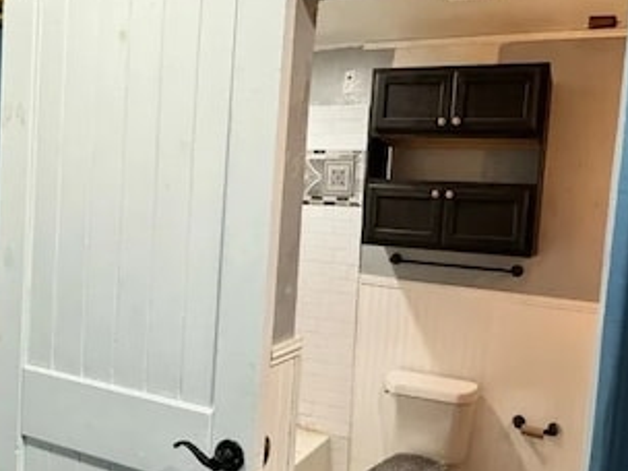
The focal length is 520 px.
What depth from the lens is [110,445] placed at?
113 centimetres

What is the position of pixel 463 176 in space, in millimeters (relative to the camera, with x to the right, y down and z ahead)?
(687, -261, 2279)

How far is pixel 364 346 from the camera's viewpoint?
8.25 ft

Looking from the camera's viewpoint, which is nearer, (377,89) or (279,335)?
(279,335)

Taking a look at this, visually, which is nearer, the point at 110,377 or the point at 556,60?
the point at 110,377

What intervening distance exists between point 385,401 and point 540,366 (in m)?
0.74

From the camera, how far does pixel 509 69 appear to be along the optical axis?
2.00 metres

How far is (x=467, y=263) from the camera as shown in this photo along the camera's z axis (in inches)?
90.2

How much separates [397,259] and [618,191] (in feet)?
5.37

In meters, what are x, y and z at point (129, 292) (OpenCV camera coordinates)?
(-0.37, 0.12, 1.12)

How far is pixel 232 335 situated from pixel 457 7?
162cm

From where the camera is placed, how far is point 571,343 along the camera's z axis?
6.75 feet

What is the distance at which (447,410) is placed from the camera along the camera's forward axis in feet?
7.09

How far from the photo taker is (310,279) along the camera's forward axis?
269 cm

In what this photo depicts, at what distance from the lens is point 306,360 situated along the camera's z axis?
2.68 m

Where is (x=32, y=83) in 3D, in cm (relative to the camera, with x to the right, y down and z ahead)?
(-61, -33, 125)

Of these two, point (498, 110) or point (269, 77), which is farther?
point (498, 110)

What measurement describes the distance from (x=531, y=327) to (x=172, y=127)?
1.74 m

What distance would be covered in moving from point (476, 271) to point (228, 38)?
1.63 metres

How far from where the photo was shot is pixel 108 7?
1.15 meters

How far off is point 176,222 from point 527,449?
1.89m

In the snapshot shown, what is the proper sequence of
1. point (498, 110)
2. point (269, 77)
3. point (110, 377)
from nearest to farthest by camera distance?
point (269, 77)
point (110, 377)
point (498, 110)

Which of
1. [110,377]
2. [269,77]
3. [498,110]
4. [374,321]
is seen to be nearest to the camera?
[269,77]
